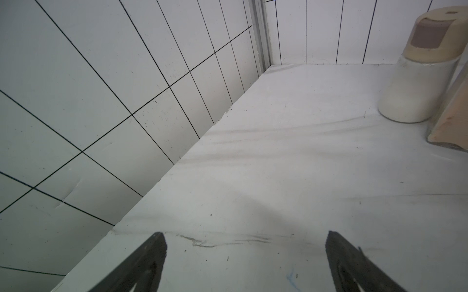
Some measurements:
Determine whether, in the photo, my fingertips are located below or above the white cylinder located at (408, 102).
Below.
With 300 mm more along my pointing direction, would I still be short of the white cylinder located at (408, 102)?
No.
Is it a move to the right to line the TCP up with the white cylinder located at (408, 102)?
Yes.
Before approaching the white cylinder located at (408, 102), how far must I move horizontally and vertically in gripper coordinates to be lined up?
Right by 205 mm and up by 42 mm.
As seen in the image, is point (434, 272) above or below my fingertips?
Below.
